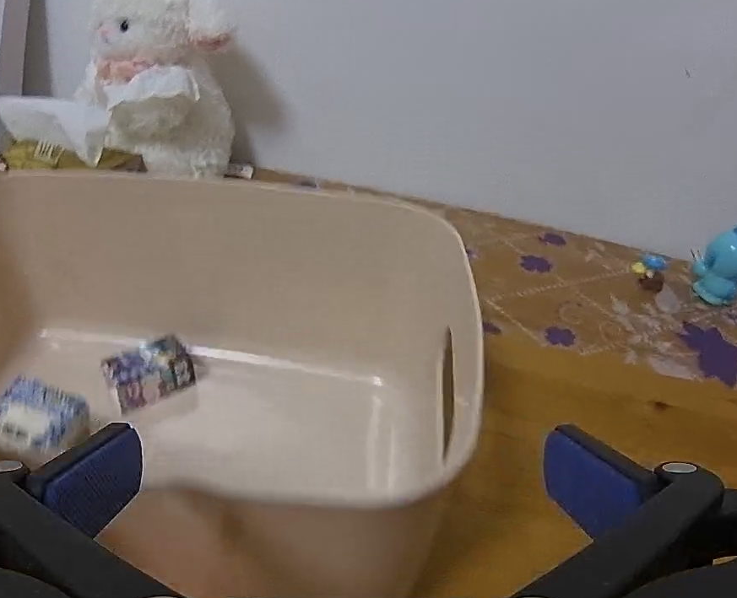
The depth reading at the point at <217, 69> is 59.1 cm.
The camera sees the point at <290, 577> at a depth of 19.4 cm.
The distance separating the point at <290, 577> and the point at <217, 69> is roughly 52.7 cm.
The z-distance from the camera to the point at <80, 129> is 45.1 cm.
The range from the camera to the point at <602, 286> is 49.4 cm.
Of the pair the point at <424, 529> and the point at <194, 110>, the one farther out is the point at <194, 110>.
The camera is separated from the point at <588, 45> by 48.1 cm.
